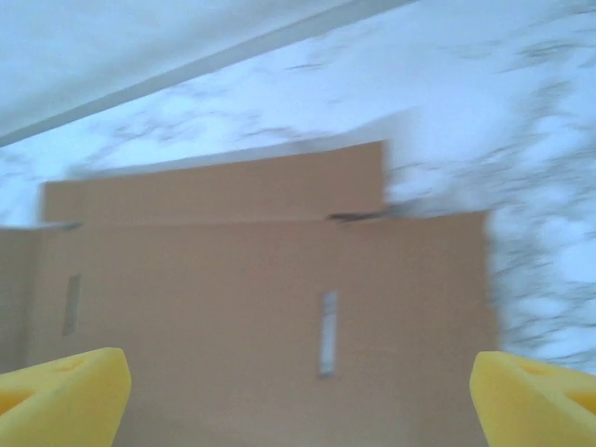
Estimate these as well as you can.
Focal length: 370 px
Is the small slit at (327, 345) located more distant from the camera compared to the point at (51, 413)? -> Yes
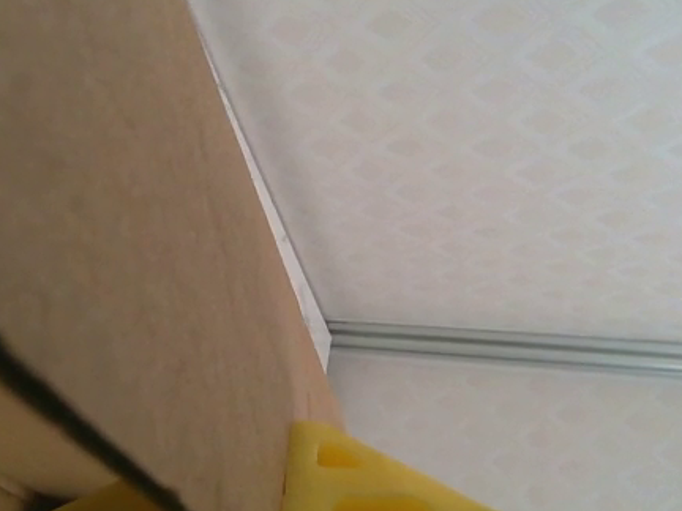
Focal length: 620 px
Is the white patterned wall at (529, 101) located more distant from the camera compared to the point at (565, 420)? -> No
